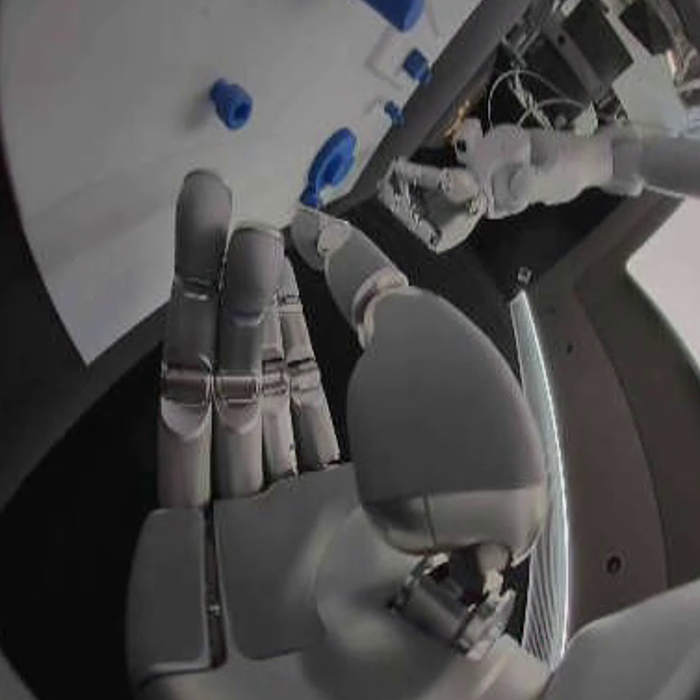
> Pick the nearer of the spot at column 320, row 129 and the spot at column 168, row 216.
spot at column 168, row 216
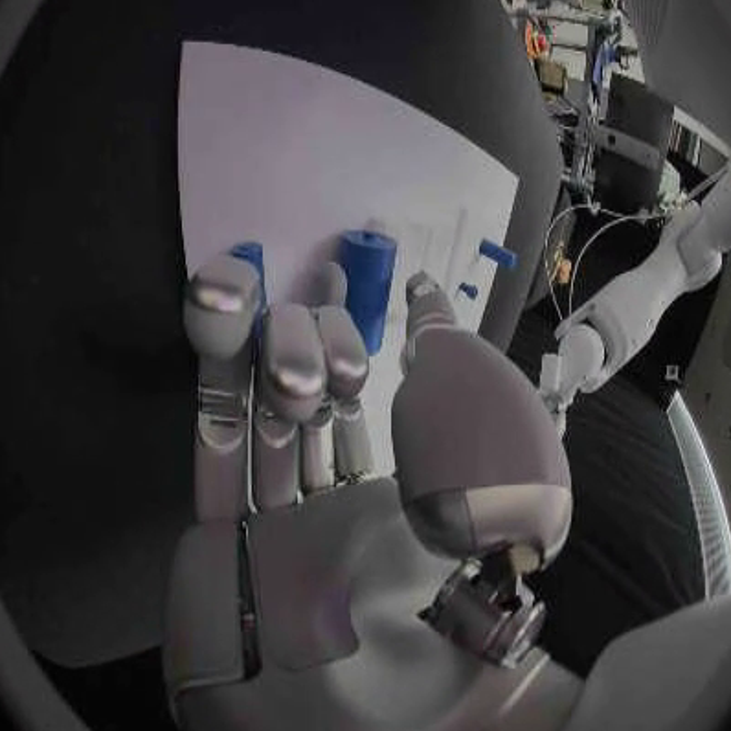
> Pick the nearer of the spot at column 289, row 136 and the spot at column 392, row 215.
spot at column 289, row 136
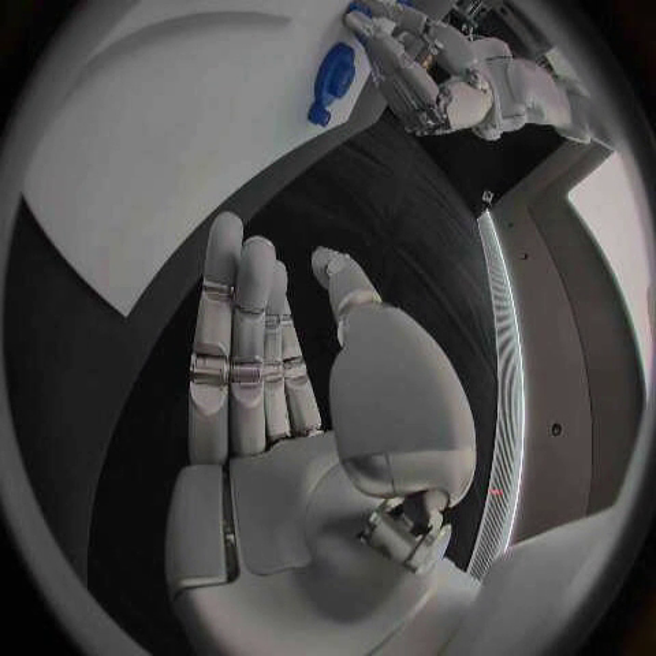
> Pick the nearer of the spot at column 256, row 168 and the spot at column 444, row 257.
spot at column 256, row 168
